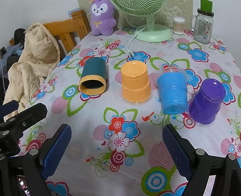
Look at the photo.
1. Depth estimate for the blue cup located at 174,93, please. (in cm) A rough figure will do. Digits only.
23
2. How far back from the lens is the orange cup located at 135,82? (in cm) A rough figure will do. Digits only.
24
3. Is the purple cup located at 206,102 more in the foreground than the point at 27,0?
Yes
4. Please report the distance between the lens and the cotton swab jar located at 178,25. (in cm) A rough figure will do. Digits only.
44
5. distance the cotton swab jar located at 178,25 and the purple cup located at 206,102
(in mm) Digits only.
430
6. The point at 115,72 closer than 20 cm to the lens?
No
